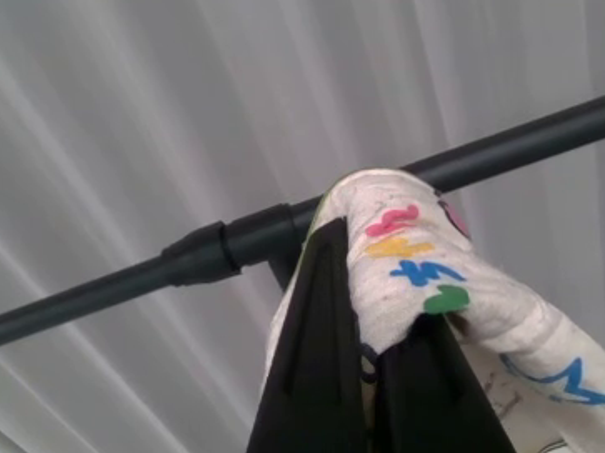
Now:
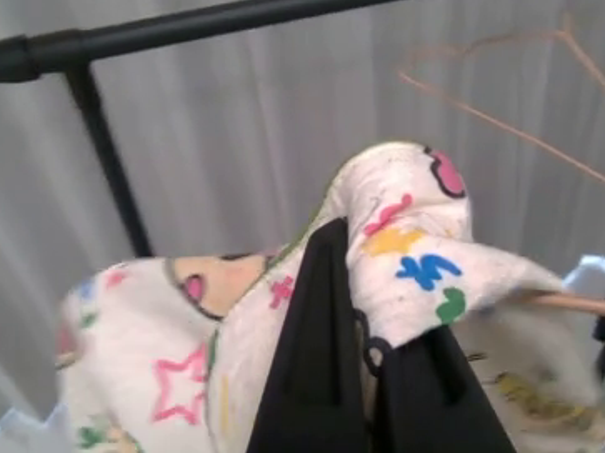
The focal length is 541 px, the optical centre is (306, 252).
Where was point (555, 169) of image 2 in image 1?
out of view
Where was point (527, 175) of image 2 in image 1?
out of view
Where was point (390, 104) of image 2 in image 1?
out of view
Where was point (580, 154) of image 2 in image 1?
out of view
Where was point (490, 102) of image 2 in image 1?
out of view
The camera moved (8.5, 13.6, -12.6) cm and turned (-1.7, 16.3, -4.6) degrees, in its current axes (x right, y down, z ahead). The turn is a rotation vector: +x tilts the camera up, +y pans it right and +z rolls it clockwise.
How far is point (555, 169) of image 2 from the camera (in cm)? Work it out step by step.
In image 1: out of view, so can't triangulate
Depth by eye ≈ 139.8 cm
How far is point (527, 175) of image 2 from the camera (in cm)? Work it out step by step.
In image 1: out of view, so can't triangulate
Depth by eye ≈ 137.0 cm
